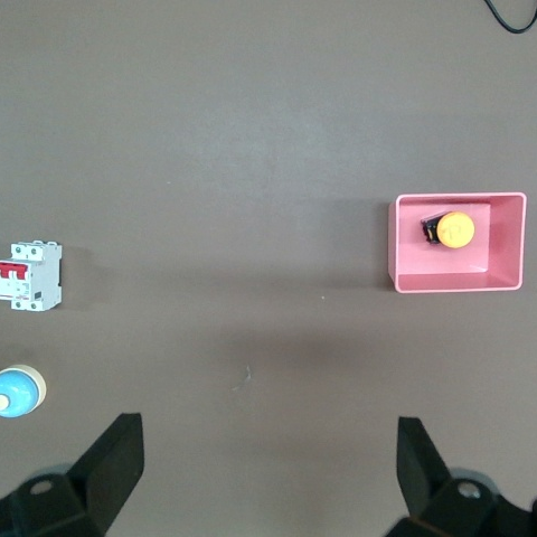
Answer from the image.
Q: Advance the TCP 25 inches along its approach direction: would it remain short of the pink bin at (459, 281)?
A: No
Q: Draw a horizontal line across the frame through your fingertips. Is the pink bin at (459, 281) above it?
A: Yes.
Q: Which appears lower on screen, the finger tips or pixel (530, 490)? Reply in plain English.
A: In the 2D image, pixel (530, 490) appears lower than the finger tips.
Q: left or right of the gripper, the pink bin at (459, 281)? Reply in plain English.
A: To reach the pink bin at (459, 281), the hand has to go right.
